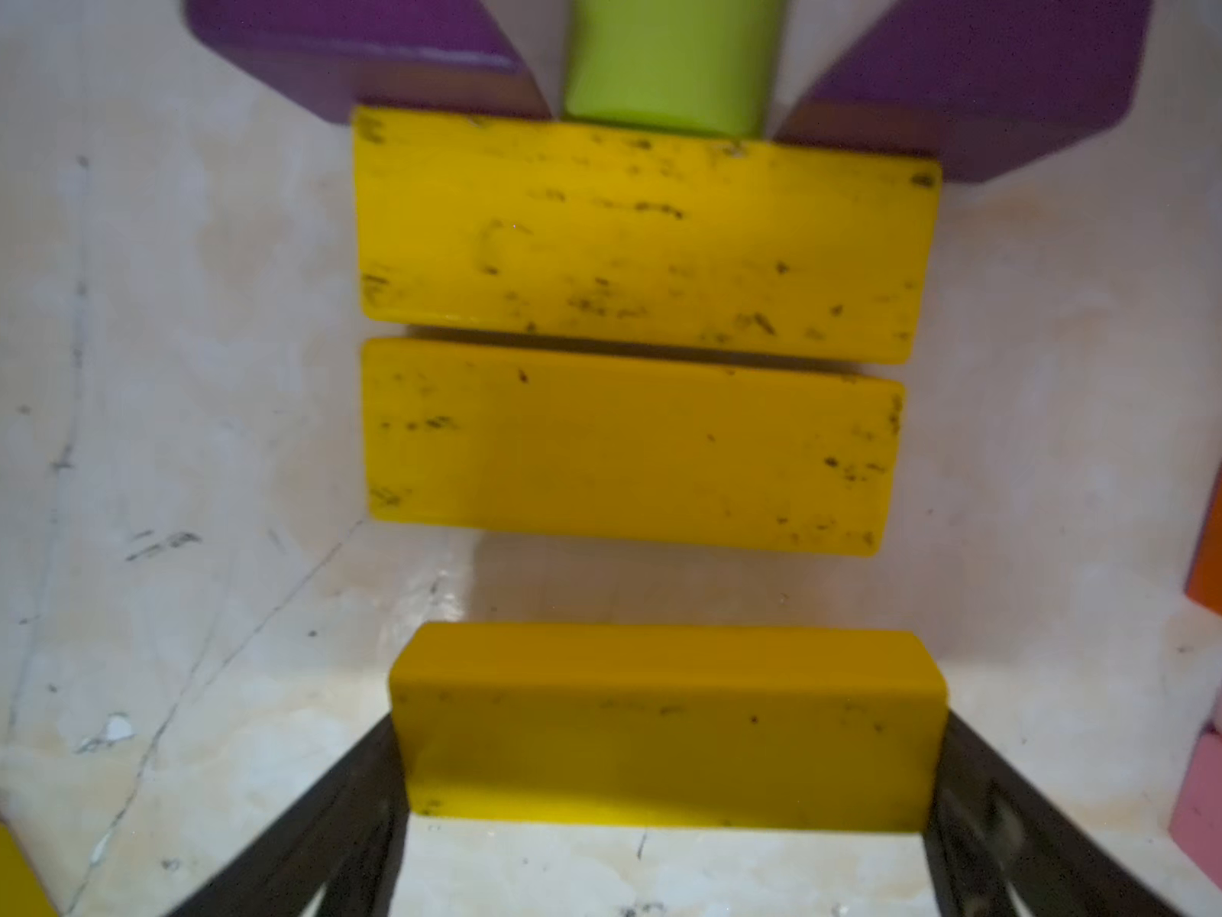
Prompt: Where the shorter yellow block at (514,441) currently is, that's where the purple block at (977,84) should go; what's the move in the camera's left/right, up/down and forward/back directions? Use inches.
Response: 2.6 left / 1.7 down / 0.9 forward

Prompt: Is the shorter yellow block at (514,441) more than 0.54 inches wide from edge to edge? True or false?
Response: True.

